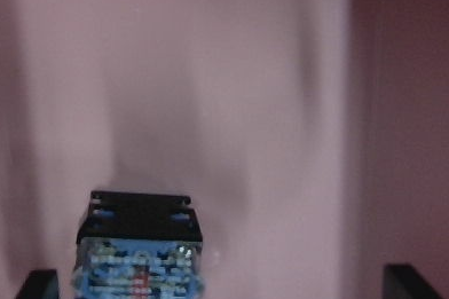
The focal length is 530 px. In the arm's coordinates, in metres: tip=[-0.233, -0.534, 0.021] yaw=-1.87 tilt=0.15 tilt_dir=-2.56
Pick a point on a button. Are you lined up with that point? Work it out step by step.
Button: pixel (141, 281)
Where the gripper would land: (208, 252)
Error right in the image: about -0.024 m
Error up in the image: about 0.009 m (measured in the arm's xy plane; from this camera angle, the point appears below the landing spot)
Image right, in the arm's axes = (cos(yaw), sin(yaw)) = (cos(-1.87), sin(-1.87)) = (-0.295, -0.956)
Image up, in the arm's axes = (-sin(yaw), cos(yaw)) = (0.956, -0.295)
Move = error right * image right + error up * image up = -0.024 * (-0.295, -0.956) + 0.009 * (0.956, -0.295) = (0.016, 0.020) m
Target = tip + move = (-0.233, -0.534) + (0.016, 0.020) = (-0.217, -0.514) m
Length of the move = sqrt(0.016^2 + 0.020^2) = 0.026 m
Lined up (within 0.02 m)? 0.026 >= 0.02, so no
